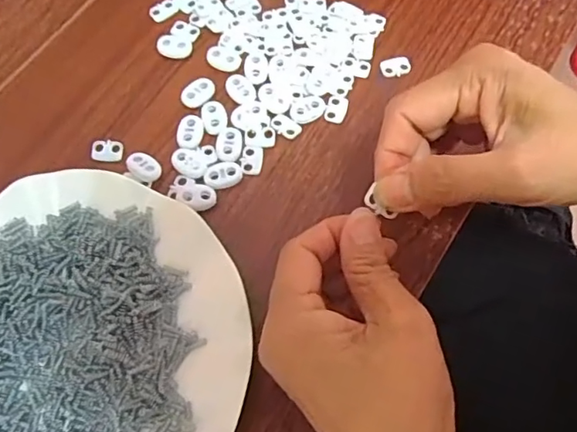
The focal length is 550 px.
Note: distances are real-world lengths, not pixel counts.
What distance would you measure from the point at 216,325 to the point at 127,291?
0.168 feet

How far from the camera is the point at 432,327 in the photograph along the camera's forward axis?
0.223 m

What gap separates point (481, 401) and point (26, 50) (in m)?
0.389

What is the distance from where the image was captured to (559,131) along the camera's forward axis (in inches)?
8.88

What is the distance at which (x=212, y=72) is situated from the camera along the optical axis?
354 mm

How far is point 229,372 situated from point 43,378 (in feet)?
0.309

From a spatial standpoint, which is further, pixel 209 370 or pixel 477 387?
pixel 477 387

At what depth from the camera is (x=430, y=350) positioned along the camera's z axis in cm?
21.6

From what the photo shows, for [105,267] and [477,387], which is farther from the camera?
[477,387]

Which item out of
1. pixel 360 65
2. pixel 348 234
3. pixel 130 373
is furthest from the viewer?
pixel 360 65

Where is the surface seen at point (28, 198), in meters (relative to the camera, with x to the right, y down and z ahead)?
(-0.142, -0.010, 0.299)

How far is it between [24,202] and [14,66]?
115 millimetres

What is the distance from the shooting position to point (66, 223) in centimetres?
29.7

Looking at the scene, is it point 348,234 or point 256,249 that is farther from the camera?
point 256,249

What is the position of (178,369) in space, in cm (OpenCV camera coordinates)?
(-5.5, 7.7, 27.5)

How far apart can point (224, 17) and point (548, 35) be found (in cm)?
22.0

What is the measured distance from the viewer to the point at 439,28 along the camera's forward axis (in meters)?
0.369

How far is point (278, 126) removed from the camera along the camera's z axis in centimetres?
33.7

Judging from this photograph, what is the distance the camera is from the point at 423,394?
208 mm

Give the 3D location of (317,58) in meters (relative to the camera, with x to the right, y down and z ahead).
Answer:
(0.019, -0.103, 0.355)

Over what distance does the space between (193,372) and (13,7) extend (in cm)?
28.7

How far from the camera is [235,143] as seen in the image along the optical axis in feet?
1.088

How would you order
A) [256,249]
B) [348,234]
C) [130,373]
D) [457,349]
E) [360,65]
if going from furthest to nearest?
[457,349], [360,65], [256,249], [130,373], [348,234]
